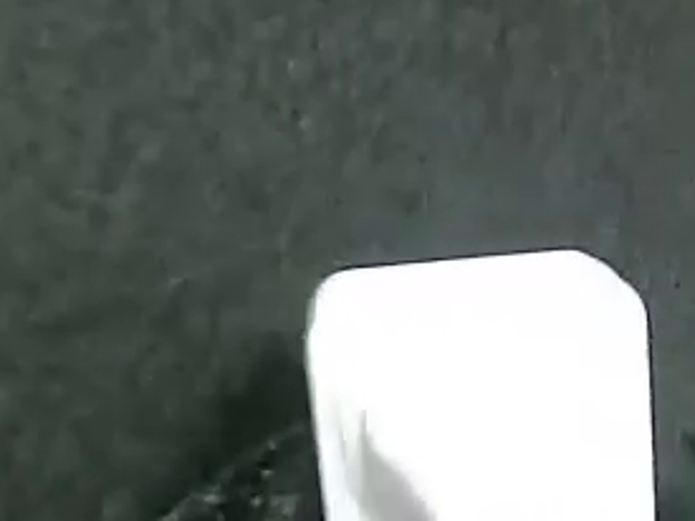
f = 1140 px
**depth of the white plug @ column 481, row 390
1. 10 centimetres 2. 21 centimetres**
1

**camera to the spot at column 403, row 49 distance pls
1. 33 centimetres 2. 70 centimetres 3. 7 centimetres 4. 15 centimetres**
4

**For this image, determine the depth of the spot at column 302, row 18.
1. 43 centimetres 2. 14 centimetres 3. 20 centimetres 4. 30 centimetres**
2

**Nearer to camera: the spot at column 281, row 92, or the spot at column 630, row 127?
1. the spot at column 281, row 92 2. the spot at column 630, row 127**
1

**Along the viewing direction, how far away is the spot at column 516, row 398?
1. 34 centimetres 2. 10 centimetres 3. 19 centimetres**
2

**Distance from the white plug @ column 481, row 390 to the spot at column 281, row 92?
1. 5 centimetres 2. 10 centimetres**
1

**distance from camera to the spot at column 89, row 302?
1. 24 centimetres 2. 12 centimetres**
2

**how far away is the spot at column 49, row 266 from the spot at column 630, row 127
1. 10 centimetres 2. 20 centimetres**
1

